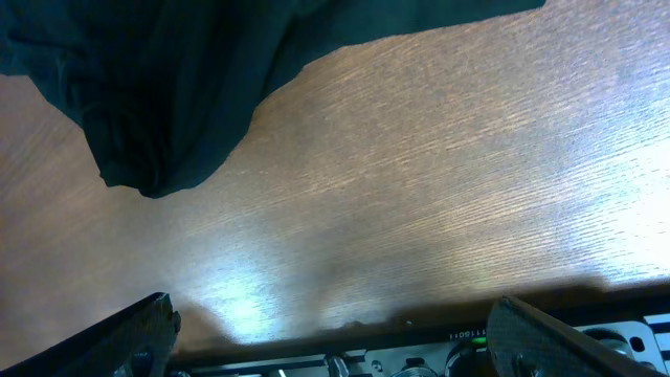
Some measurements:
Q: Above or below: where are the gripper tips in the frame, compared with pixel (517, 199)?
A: Below.
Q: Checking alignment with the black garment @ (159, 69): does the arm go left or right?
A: Left.
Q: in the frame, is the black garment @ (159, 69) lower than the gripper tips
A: No.
